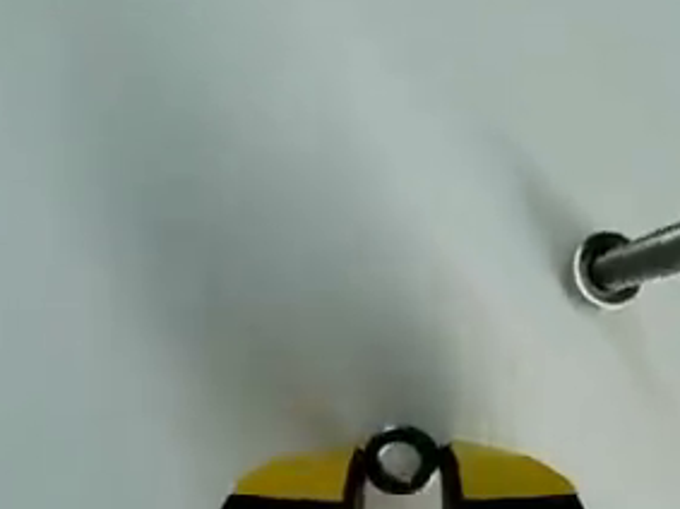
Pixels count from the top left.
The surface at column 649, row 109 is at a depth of 12.5 cm.
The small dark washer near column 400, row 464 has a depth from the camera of 12.3 cm.
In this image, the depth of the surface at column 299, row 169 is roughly 13.9 cm.
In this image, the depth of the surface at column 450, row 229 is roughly 13.0 cm.
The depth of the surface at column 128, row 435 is 13.7 cm.
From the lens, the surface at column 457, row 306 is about 12.7 cm away.
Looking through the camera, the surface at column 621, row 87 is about 12.7 cm away.
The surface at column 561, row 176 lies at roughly 12.7 cm from the camera.
